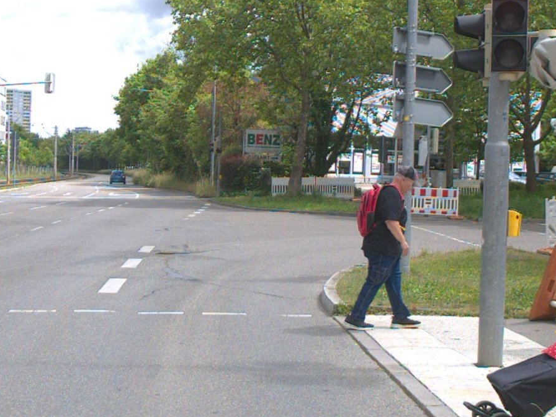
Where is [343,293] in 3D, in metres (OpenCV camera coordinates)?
(0.76, 0.94, 11.83)

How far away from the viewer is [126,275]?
1444 centimetres

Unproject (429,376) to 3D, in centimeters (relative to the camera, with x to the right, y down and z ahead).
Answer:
(114, 121, 768)

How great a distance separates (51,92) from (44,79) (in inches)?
31.2

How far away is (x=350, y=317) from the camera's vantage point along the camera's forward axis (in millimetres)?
9970

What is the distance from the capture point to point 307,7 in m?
43.4

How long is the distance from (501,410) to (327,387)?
1.93 metres

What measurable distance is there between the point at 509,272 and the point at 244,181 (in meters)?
40.1

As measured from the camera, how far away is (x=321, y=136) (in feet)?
177

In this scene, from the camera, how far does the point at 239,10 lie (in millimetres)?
42663

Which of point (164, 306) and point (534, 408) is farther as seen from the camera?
point (164, 306)

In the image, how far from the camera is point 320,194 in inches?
1812

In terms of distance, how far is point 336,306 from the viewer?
36.6ft

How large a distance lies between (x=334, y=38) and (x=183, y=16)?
8.56m

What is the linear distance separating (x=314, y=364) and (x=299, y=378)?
1.82ft

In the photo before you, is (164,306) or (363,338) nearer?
(363,338)

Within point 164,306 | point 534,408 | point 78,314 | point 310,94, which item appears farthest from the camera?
point 310,94

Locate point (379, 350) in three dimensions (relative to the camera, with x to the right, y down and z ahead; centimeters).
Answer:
(87, 117, 873)

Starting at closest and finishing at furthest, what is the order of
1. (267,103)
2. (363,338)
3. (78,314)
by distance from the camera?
(363,338), (78,314), (267,103)

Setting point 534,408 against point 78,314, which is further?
point 78,314

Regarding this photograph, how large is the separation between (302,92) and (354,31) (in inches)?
306

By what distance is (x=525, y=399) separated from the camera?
5424mm

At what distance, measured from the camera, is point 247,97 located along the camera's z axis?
5118 centimetres
